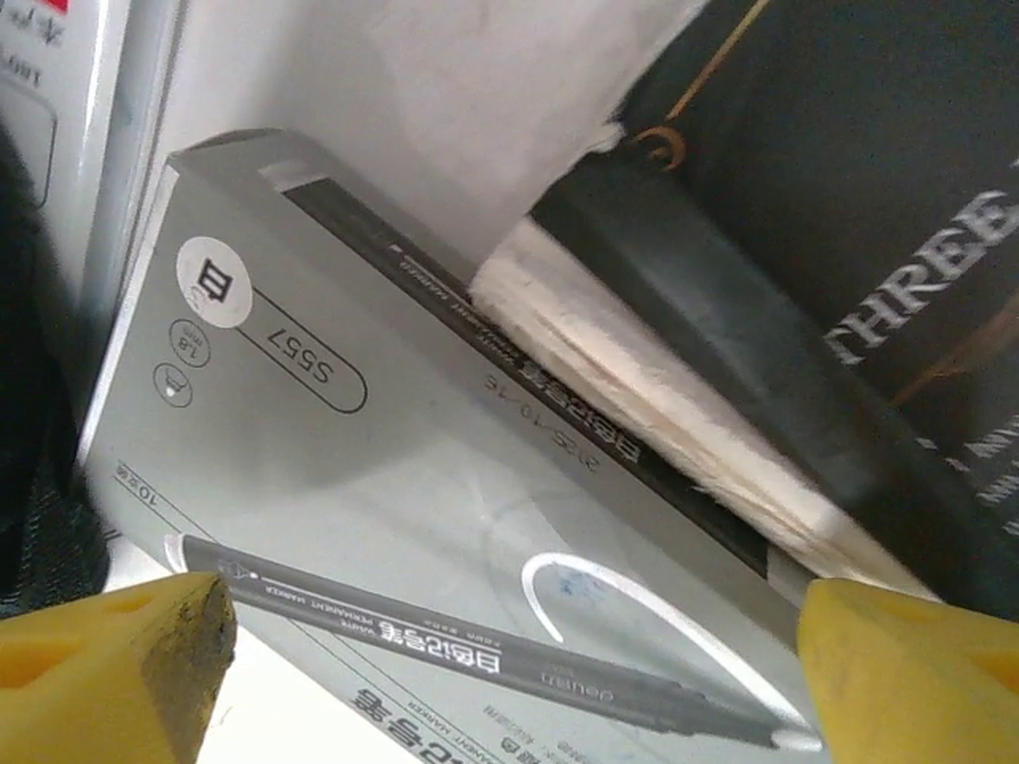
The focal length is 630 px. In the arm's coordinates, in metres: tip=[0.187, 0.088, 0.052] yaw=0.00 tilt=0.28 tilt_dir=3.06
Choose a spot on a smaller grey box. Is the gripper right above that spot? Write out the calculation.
Smaller grey box: pixel (400, 462)
Where the gripper would land: (525, 579)
Gap right in the image ≈ -0.021 m
Gap up in the image ≈ 0.018 m
Image right, in the arm's axes = (cos(yaw), sin(yaw)) = (cos(0.00), sin(0.00)) = (1.000, 0.000)
Image up, in the arm's axes = (-sin(yaw), cos(yaw)) = (0.000, 1.000)
Move = gap right × image right + gap up × image up = -0.021 × (1.000, 0.000) + 0.018 × (0.000, 1.000) = (-0.021, 0.018) m
New position = tip + move = (0.187, 0.088) + (-0.021, 0.018) = (0.166, 0.106) m
Length of the move = √((-0.021)² + 0.018²) = 0.028 m
Lined up (within 0.02 m)? 0.028 ≥ 0.02, so no
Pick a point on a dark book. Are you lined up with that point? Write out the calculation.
Dark book: pixel (828, 239)
Where the gripper would land: (525, 579)
Gap right in the image ≈ 0.036 m
Gap up in the image ≈ 0.053 m
Image right, in the arm's axes = (cos(yaw), sin(yaw)) = (cos(0.00), sin(0.00)) = (1.000, 0.000)
Image up, in the arm's axes = (-sin(yaw), cos(yaw)) = (0.000, 1.000)
Move = gap right × image right + gap up × image up = 0.036 × (1.000, 0.000) + 0.053 × (0.000, 1.000) = (0.036, 0.053) m
New position = tip + move = (0.187, 0.088) + (0.036, 0.053) = (0.223, 0.141) m
Length of the move = √(0.036² + 0.053²) = 0.064 m
Lined up (within 0.02 m)? 0.064 ≥ 0.02, so no
